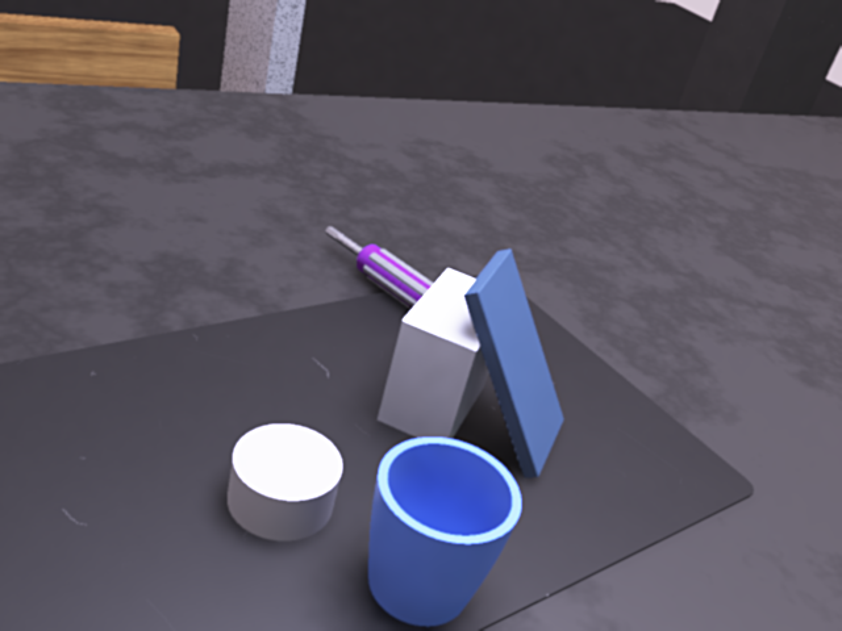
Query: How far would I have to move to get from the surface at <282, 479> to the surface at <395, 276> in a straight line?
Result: 183 mm
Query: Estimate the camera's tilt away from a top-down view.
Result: 58°
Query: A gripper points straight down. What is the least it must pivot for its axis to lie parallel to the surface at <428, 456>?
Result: 3°
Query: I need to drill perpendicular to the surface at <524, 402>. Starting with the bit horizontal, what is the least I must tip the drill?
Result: 33°
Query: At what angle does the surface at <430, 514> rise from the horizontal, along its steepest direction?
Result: 81°
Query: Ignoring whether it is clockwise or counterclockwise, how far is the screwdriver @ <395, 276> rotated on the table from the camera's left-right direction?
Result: 44°
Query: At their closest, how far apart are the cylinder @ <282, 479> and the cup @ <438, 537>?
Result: 20 mm
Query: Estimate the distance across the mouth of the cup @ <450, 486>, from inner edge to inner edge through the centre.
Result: 45 mm
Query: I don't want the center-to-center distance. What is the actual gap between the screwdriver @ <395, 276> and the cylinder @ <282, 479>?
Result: 135 mm
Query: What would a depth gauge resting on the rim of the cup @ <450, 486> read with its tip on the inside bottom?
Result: 45 mm
